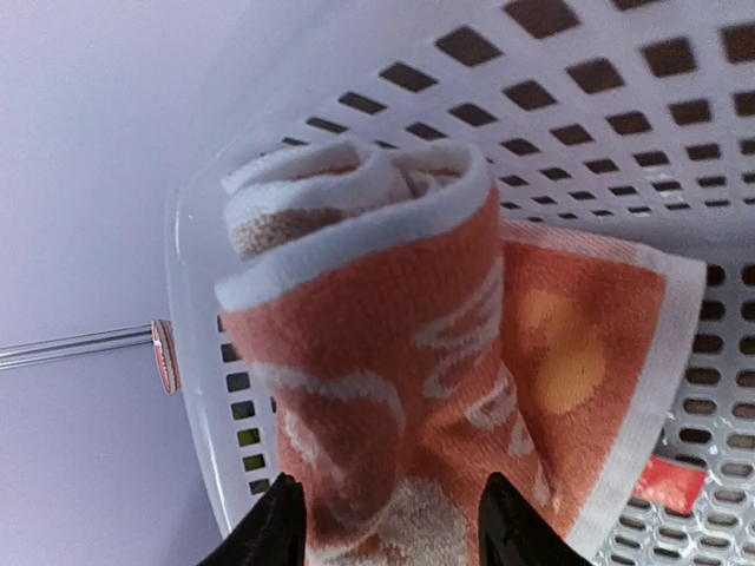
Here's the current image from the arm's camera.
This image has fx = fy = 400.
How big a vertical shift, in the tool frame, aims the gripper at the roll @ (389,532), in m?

Down: 0.015 m

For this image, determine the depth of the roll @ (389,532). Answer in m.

0.095 m

